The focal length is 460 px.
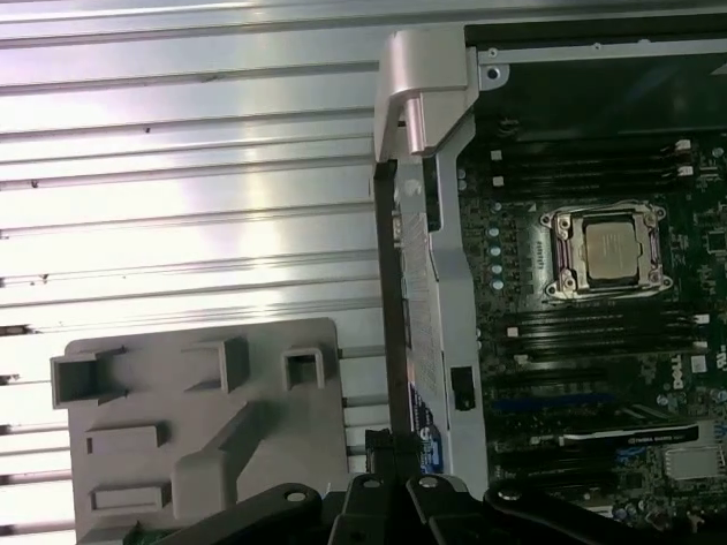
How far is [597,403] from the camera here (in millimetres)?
335

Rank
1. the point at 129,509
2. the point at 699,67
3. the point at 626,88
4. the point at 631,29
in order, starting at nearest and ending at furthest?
the point at 631,29 → the point at 699,67 → the point at 626,88 → the point at 129,509

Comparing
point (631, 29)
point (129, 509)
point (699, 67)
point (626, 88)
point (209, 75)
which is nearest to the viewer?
point (631, 29)

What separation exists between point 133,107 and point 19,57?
0.343ft

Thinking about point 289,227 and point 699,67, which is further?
point 289,227

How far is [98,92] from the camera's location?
37.9 cm

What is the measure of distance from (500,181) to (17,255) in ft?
1.291

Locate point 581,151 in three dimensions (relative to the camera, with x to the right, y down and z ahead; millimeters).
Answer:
(174, -97, 364)

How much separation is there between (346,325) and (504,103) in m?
0.201

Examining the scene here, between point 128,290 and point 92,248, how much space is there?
4.6 centimetres

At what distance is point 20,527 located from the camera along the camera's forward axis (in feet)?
1.187

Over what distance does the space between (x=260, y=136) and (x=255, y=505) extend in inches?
13.03

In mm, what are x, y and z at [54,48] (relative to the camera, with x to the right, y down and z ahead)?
(-259, -188, 380)

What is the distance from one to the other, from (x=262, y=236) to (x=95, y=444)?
207 mm

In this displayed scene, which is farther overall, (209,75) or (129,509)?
(209,75)

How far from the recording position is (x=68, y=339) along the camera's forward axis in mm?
369

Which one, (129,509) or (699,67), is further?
(129,509)

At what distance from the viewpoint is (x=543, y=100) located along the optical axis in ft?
0.931

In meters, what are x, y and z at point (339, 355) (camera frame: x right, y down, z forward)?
(-0.020, 0.068, 0.373)

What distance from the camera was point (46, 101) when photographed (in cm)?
37.8

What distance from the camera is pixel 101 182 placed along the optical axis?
0.377 m

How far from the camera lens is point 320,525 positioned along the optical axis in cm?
10.3

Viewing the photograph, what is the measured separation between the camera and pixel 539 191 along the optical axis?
363mm
